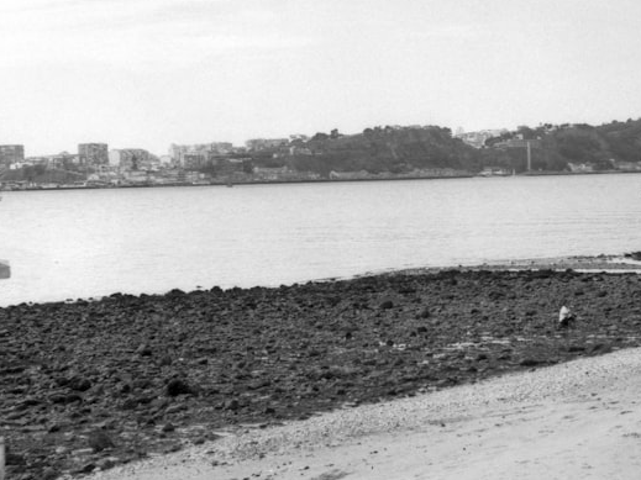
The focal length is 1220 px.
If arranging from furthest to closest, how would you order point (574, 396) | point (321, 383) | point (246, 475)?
1. point (321, 383)
2. point (574, 396)
3. point (246, 475)

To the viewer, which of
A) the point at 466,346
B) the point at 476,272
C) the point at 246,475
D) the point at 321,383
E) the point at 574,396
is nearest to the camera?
the point at 246,475

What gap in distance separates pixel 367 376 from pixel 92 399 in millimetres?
3220

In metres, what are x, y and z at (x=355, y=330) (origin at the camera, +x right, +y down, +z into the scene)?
(0.55, 1.42, 19.18)

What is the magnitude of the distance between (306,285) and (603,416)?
20426 mm

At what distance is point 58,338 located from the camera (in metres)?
19.8

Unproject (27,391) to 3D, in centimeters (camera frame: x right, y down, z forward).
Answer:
(-336, 175, 1432)

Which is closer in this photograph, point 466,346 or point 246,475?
point 246,475

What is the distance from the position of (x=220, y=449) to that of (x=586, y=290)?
14355 mm

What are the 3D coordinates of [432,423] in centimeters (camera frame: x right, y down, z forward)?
(104, 170, 1120)

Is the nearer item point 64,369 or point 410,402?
point 410,402

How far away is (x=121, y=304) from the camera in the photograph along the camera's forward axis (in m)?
25.9

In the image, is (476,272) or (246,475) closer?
(246,475)

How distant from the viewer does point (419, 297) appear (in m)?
24.3

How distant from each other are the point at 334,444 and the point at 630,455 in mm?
3076

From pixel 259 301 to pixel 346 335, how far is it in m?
6.63

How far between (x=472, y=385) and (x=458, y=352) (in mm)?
2605

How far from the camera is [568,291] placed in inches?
934

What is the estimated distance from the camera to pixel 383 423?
11433mm

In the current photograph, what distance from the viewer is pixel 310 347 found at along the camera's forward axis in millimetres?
17444

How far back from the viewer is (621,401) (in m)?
10.9

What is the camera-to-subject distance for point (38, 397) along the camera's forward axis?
45.2 ft

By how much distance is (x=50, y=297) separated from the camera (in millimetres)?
33779
